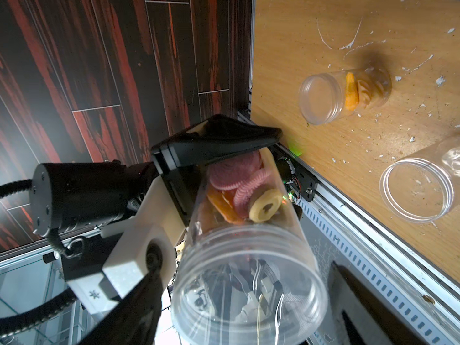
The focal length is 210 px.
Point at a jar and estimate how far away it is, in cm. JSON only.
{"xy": [342, 92], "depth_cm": 27.8}
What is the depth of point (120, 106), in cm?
59.1
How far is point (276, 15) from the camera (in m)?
0.496
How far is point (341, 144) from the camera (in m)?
0.420
